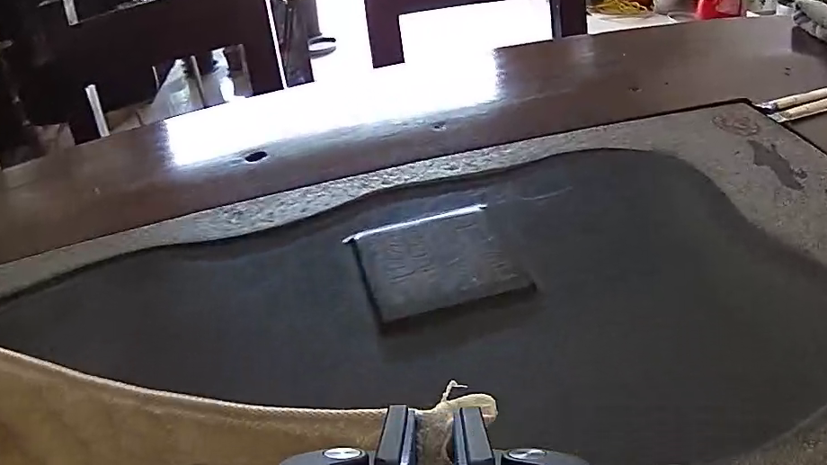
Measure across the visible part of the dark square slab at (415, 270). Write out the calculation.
True size ≈ 8.5 cm
Edge pixels: (365, 283), (505, 247)
Size in the image = √((505 - 365)² + (283 - 247)²) = 145 px
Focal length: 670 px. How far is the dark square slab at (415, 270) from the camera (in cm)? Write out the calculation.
Depth = focal length × true size / size in the image = 670 × 8.5 / 145 = 39.3 cm
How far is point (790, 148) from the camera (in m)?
0.47
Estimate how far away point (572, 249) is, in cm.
38.9
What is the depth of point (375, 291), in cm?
37.1
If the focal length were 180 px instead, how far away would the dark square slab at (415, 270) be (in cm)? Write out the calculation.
Depth = focal length × true size / size in the image = 180 × 8.5 / 145 = 10.6 cm
